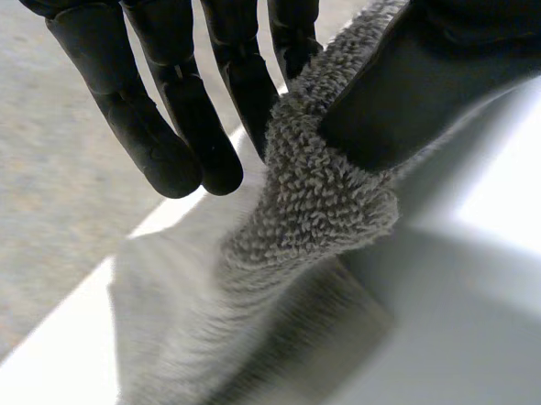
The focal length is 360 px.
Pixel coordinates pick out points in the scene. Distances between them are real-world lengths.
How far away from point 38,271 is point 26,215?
0.301ft

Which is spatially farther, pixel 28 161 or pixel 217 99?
pixel 217 99

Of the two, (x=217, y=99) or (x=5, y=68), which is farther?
(x=217, y=99)

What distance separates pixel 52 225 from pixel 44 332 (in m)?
0.161

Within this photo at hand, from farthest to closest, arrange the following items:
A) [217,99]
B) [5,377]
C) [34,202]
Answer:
[217,99], [34,202], [5,377]

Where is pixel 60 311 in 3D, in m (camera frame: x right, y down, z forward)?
(-0.328, 0.171, 0.566)

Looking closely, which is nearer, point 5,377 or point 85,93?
point 5,377

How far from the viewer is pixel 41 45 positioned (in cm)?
54.2

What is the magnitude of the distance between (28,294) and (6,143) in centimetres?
23.8

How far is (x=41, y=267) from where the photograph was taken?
578 millimetres

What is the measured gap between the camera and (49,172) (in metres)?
0.567

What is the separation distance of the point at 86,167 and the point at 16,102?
132 millimetres

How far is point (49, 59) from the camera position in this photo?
547mm

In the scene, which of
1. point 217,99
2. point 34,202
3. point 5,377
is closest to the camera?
point 5,377

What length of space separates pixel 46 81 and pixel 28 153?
0.114 meters

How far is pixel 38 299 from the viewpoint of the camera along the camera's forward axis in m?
0.581

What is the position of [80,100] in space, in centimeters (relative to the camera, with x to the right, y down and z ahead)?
(-30.1, -16.2, 57.1)

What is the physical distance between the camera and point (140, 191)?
24.56 inches

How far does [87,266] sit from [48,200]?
124 mm

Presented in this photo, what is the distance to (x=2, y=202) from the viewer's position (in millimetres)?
547

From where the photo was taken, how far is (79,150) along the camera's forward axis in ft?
1.900

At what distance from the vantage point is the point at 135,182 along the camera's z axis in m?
0.619

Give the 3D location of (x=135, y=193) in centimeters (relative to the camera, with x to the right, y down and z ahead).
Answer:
(-23.2, -1.5, 62.1)
